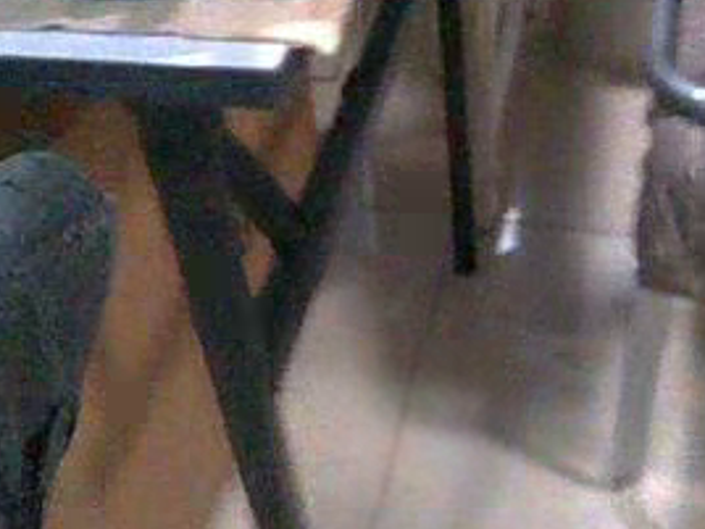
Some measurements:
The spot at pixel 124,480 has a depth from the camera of 817 mm.
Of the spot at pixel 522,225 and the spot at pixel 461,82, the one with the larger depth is the spot at pixel 522,225.
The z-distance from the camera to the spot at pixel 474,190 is 1102 mm.
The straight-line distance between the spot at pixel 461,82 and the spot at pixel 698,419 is 376 mm.
